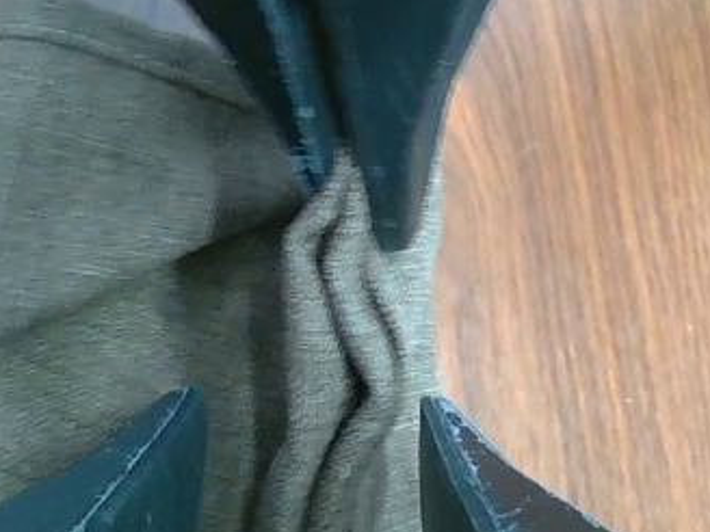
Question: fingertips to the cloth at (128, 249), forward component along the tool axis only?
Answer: 0.9 in in the pointing direction.

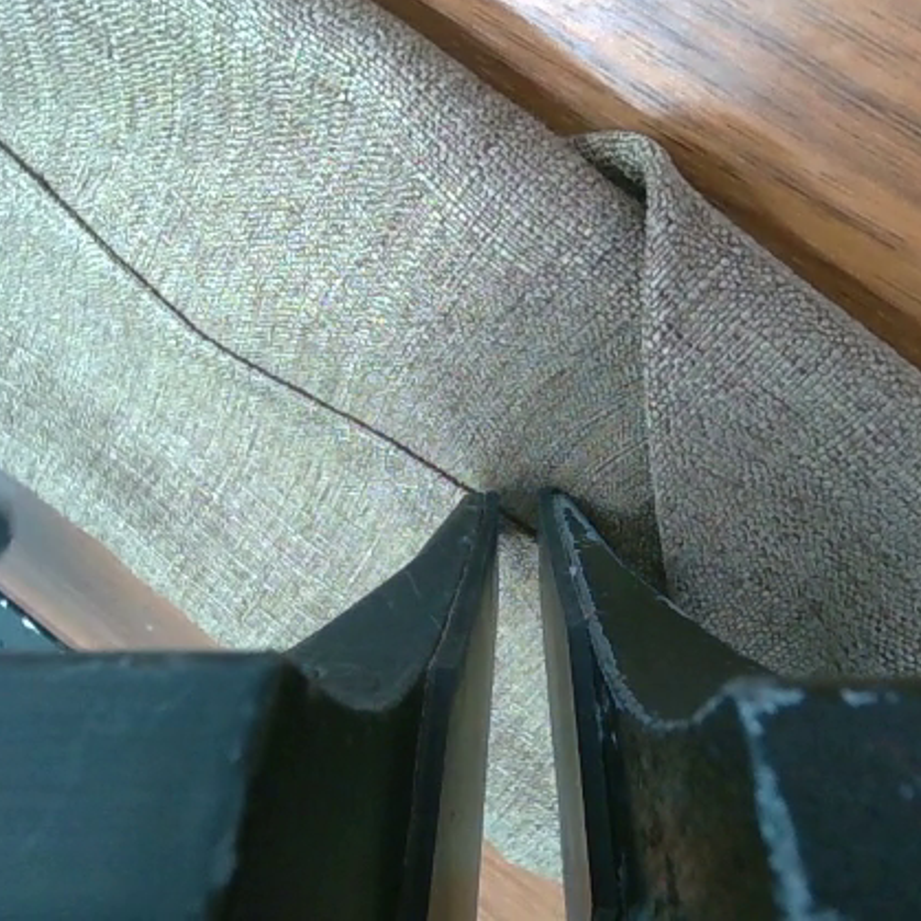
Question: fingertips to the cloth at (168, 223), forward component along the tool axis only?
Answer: 1.3 in in the pointing direction.

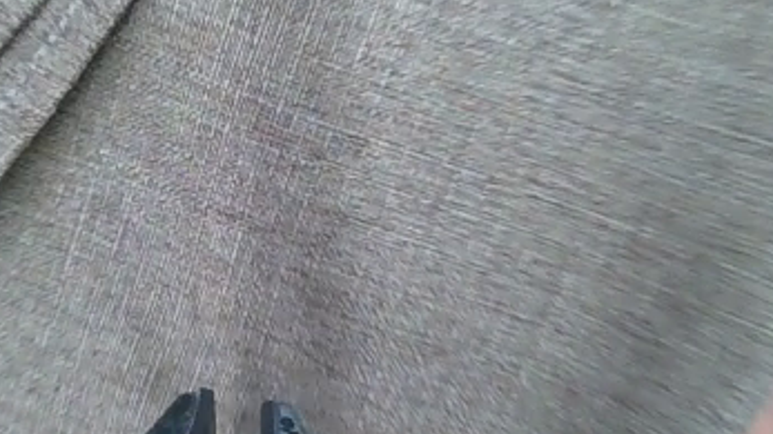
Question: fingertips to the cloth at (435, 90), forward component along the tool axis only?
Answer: 1.9 in in the pointing direction.

